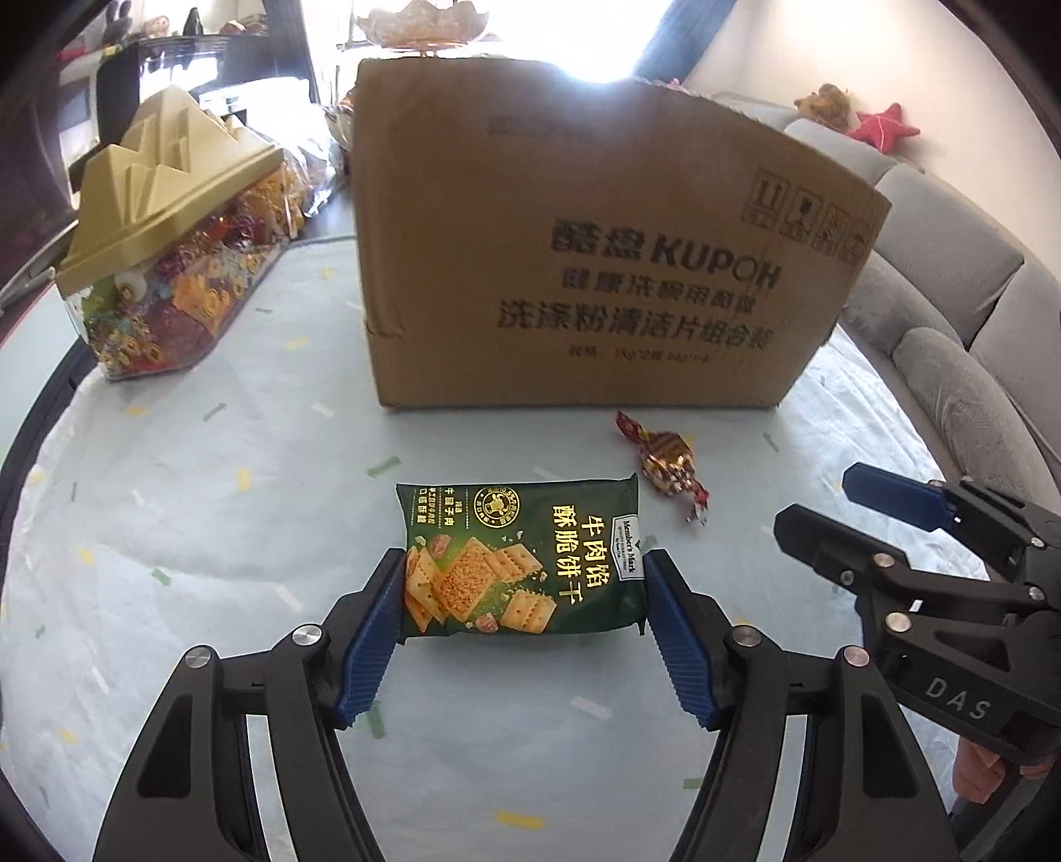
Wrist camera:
max dimension of the green cracker packet (m): 0.068
the green cracker packet measured width (m): 0.044
